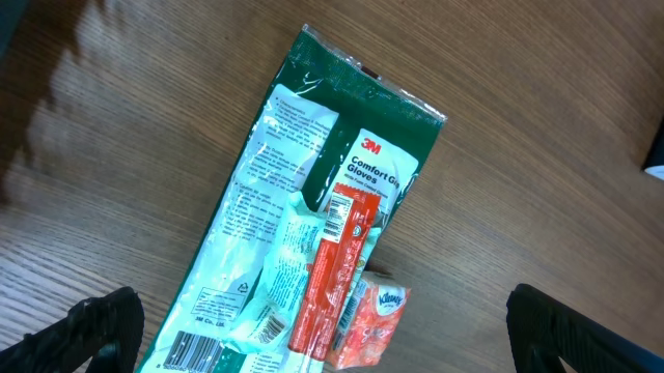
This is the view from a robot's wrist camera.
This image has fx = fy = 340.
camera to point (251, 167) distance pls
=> That's 0.242 metres.
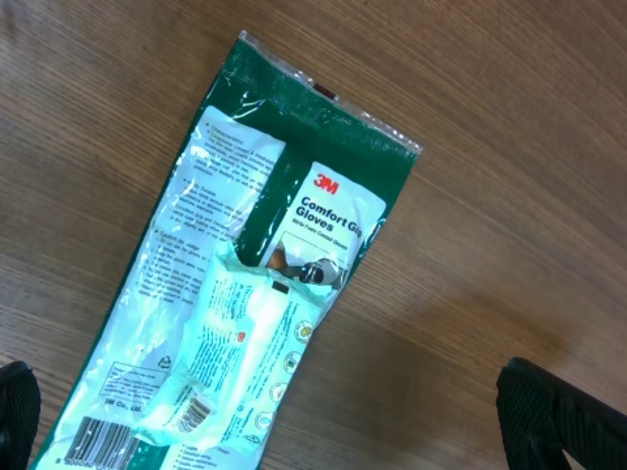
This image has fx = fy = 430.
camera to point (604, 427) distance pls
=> That's 0.064 metres.
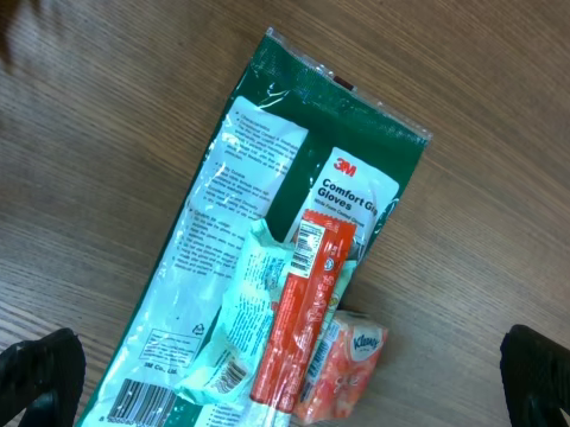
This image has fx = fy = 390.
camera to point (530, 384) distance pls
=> That's 0.074 metres.
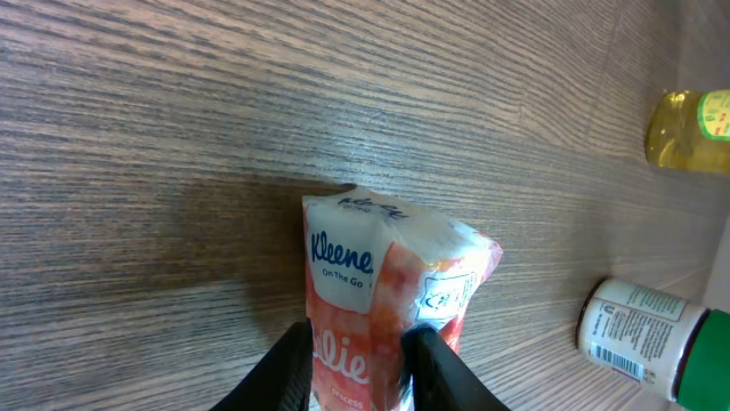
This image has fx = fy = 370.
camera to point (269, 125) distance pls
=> That's 0.105 metres.
